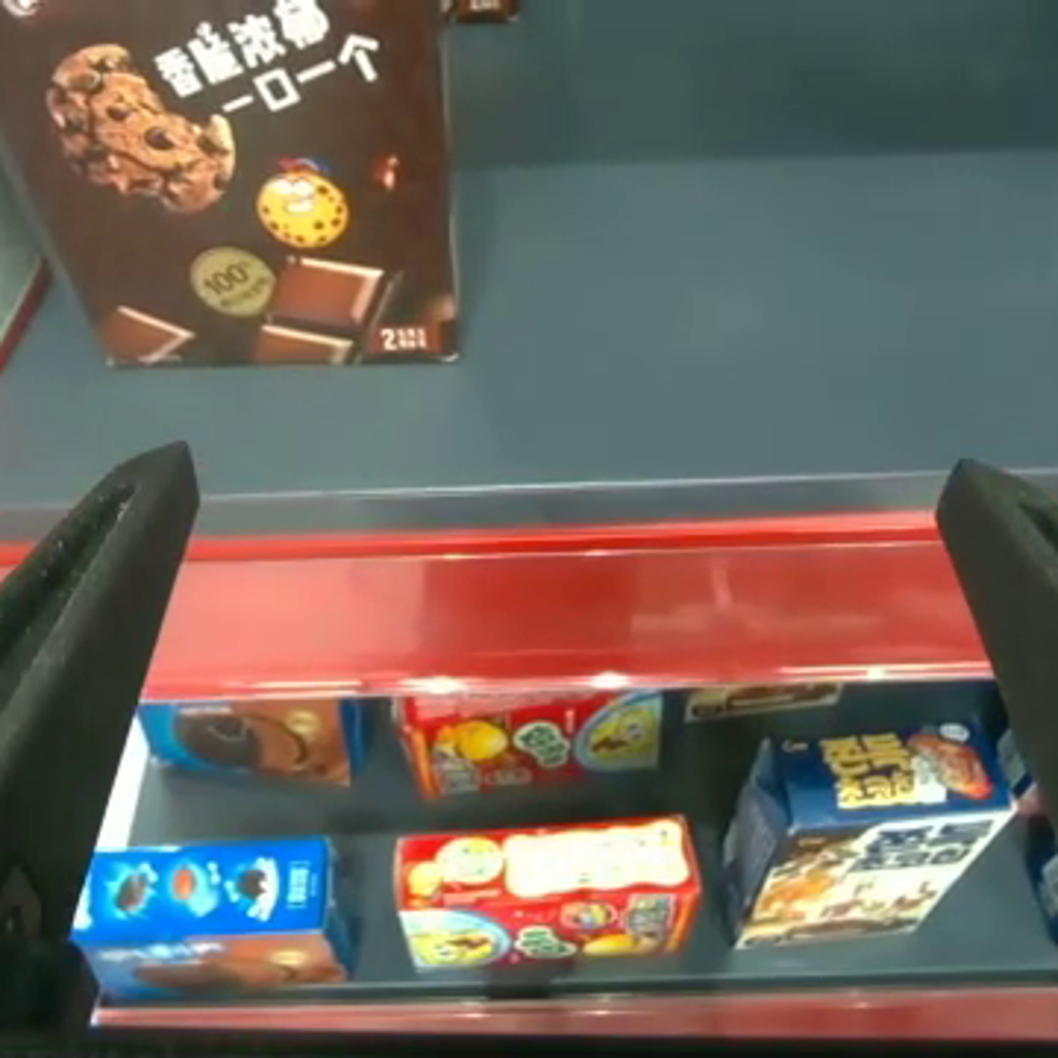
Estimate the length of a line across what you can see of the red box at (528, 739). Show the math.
Actual size ≈ 14.2 cm
Opposite edges: (405, 747), (661, 732)
Size in pixels = √((661 − 405)² + (747 − 732)²) = 256 px
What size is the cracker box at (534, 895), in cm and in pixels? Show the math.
Actual size ≈ 14.2 cm
Opposite edges: (397, 906), (698, 883)
Size in pixels = √((698 − 397)² + (906 − 883)²) = 302 px
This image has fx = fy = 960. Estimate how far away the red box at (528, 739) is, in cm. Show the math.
Depth = focal length × actual size / size in pixels = 960 × 14.2 / 256 = 53.2 cm
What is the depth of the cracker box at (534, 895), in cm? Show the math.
Depth = focal length × actual size / size in pixels = 960 × 14.2 / 302 = 45.1 cm
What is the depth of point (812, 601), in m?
0.208
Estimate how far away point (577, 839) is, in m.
0.462
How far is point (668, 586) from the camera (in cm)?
20.7
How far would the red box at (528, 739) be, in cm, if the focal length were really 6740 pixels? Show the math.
Depth = focal length × actual size / size in pixels = 6740 × 14.2 / 256 = 373.9 cm
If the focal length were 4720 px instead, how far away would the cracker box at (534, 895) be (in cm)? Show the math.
Depth = focal length × actual size / size in pixels = 4720 × 14.2 / 302 = 221.9 cm
